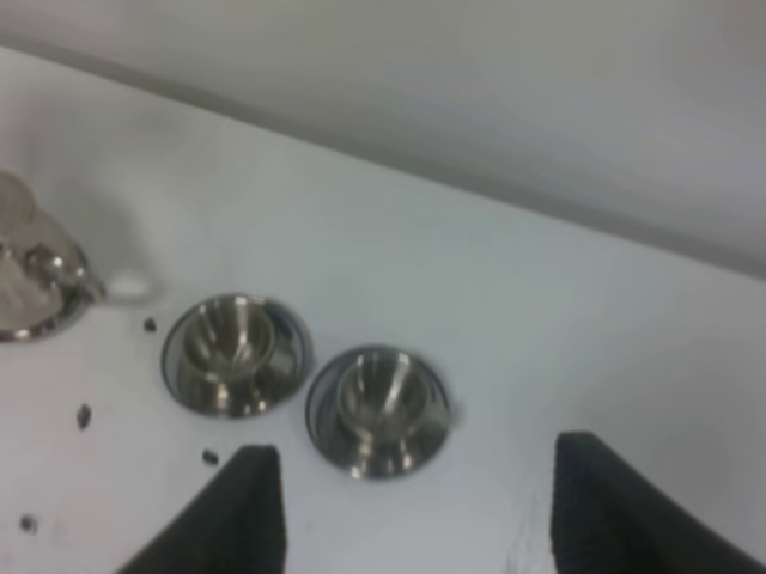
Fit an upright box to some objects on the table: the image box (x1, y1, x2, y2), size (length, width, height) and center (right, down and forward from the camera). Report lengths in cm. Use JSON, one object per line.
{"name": "metal saucer", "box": [305, 346, 450, 478], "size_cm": [9.1, 7.2, 4.0], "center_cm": [-0.4, 8.1, 46.3]}
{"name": "round metal tray", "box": [305, 346, 450, 478], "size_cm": [8.8, 8.2, 1.7], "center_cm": [-0.6, 8.4, 47.5]}
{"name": "metal saucer", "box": [162, 294, 312, 419], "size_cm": [9.6, 7.0, 3.9], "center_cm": [-9.6, 4.6, 47.9]}
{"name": "round metal tray", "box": [162, 294, 312, 419], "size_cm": [9.7, 7.9, 1.7], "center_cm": [-9.7, 4.9, 49.0]}

